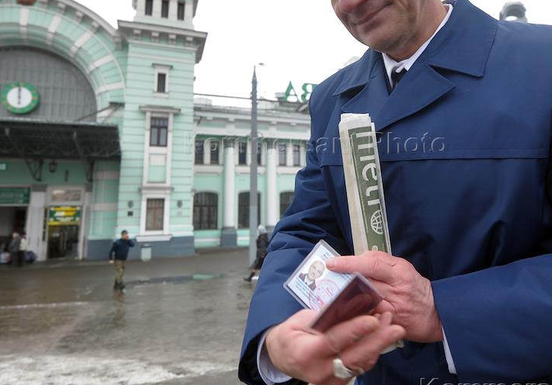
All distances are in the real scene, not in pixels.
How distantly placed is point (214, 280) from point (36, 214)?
515 inches

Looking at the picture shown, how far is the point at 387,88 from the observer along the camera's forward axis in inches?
53.9

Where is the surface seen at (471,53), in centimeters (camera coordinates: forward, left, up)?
(115, -58, 41)

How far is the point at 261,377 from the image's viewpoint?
3.74 feet

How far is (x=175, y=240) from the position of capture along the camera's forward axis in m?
22.0

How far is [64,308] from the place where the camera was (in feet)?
31.7

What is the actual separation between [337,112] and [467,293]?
0.80 metres

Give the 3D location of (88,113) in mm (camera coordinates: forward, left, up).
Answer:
(22520, 9718, 4274)

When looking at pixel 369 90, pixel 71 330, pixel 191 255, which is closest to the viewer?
pixel 369 90

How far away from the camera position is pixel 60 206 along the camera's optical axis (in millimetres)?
22294

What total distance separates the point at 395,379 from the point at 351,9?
1118 mm

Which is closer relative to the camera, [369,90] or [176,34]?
[369,90]

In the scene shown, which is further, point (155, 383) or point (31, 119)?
point (31, 119)

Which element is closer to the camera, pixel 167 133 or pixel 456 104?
pixel 456 104

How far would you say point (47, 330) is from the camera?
7.53m

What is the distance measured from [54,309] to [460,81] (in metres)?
10.2

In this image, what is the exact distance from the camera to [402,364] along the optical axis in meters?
1.23

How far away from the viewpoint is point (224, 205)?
28241mm

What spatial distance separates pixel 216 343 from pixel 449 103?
5.87 metres

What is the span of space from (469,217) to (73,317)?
896 centimetres

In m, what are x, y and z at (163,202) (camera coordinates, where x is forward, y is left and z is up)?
(22.01, 5.62, -0.38)

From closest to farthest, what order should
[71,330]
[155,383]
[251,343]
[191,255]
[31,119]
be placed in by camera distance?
[251,343]
[155,383]
[71,330]
[31,119]
[191,255]

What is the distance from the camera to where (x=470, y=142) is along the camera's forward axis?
1.06m
